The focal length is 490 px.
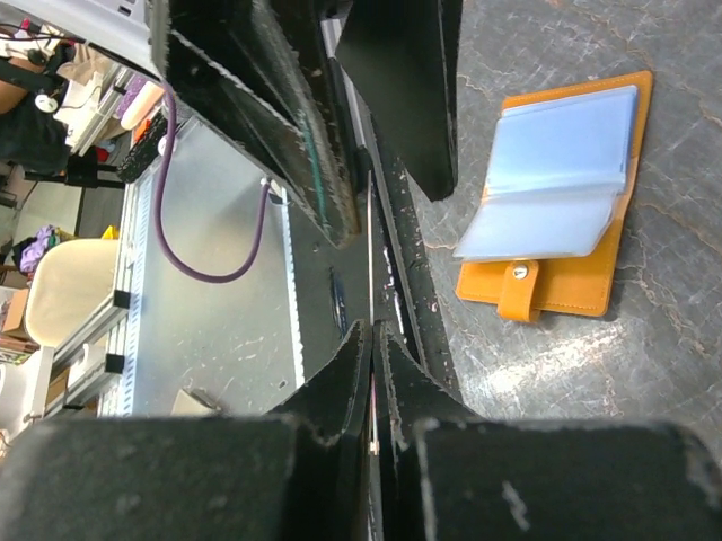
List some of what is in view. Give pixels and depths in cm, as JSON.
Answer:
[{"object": "card holder", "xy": [579, 276], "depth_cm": 28.1}]

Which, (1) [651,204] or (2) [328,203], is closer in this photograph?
(2) [328,203]

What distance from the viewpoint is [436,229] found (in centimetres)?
38.4

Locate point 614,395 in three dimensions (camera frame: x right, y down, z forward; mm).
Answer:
(138, 68, 260)

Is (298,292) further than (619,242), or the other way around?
(298,292)

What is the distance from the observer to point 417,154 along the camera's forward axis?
17.5 centimetres

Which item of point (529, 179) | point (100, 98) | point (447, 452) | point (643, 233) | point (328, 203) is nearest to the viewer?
point (447, 452)

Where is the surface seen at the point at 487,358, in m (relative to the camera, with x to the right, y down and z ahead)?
(0.084, 0.059, 0.320)

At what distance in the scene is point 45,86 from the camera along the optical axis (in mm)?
1217

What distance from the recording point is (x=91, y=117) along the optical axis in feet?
4.121

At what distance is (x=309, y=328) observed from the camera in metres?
0.451

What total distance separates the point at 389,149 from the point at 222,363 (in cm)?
29.3

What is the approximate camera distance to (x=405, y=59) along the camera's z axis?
0.162 m

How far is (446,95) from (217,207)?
555 millimetres

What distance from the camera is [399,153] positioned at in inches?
7.18

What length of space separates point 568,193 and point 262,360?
0.327 metres

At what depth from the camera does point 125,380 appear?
71.3cm

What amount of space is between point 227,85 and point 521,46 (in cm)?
29.7
